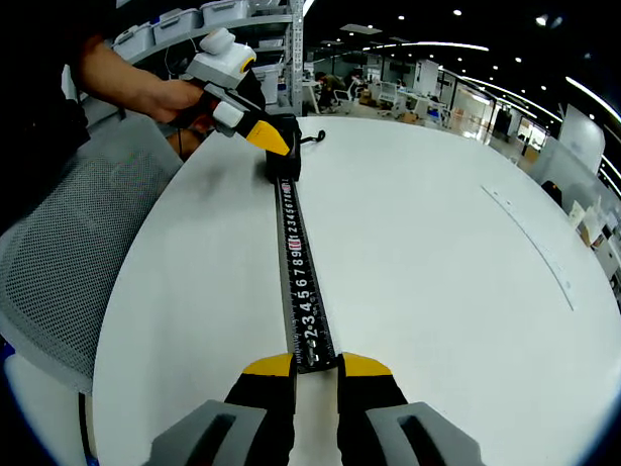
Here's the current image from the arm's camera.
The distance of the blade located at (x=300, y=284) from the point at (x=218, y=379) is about 92 mm.
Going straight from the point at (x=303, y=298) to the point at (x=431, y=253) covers 132 mm.
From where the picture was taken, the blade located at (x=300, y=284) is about 156 mm away.
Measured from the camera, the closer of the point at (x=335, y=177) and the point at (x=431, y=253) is the point at (x=431, y=253).
